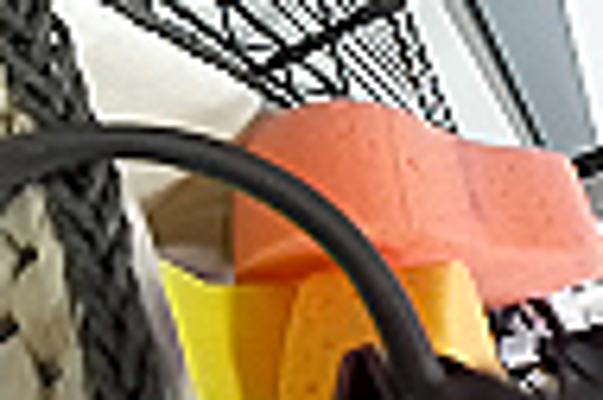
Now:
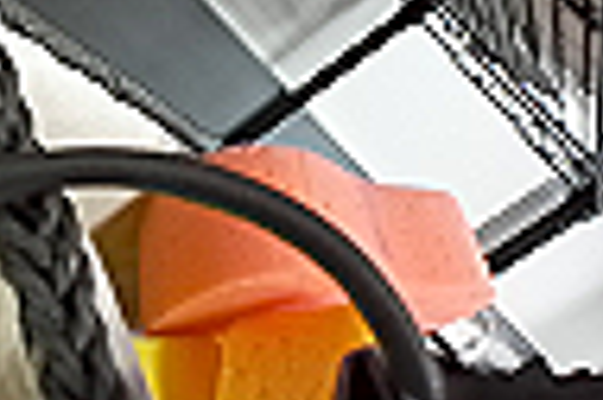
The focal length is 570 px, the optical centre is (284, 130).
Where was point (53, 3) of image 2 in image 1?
out of view
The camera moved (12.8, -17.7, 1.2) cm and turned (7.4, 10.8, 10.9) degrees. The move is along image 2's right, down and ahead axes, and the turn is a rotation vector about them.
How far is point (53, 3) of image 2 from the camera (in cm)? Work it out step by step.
Match in image 1: out of view, so can't triangulate
Depth ≈ 54.1 cm
